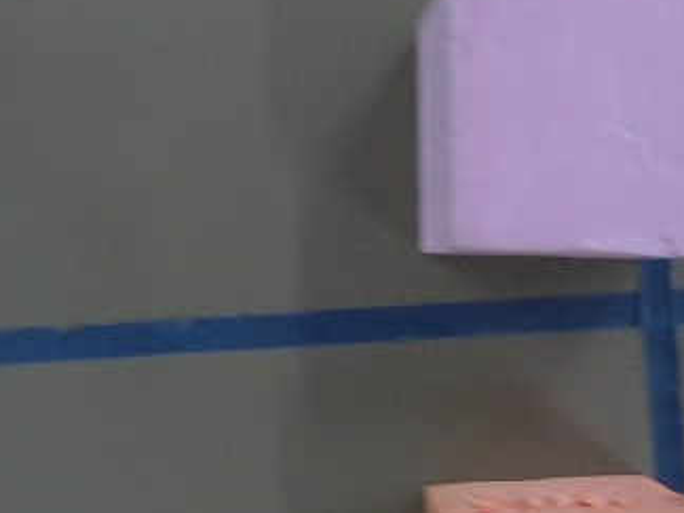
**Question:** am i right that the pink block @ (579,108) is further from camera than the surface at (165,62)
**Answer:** No.

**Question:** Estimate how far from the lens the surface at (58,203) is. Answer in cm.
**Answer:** Around 26.6 cm.

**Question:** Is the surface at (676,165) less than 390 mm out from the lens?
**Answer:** Yes.

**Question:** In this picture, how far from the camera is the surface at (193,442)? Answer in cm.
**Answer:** Around 26.7 cm.

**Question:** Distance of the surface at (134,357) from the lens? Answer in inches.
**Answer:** Around 10.5 in.

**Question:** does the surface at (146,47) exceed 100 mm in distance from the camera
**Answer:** Yes.

